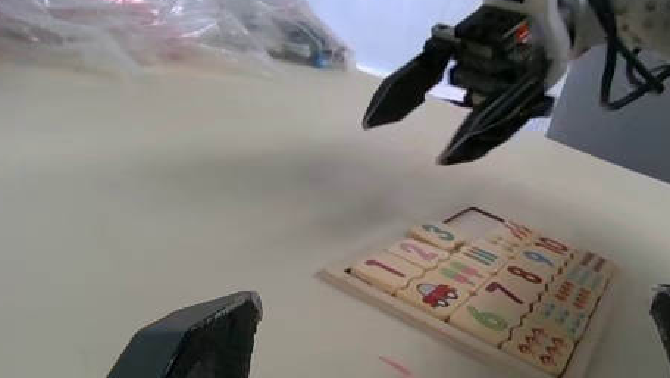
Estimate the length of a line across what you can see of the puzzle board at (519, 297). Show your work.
Real size: about 12.4 cm
Edge pixels: (394, 236), (599, 336)
Size in pixels = sqrt((599 - 394)^2 + (336 - 236)^2) = 228 px
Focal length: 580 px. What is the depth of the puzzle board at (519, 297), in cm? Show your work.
Distance = focal length * real size / size in pixels = 580 * 12.4 / 228 = 31.5 cm
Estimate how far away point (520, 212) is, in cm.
46.3
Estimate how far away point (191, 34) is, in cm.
61.6
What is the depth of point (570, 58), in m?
0.34
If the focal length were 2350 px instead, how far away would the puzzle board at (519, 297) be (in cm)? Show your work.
Distance = focal length * real size / size in pixels = 2350 * 12.4 / 228 = 127.8 cm
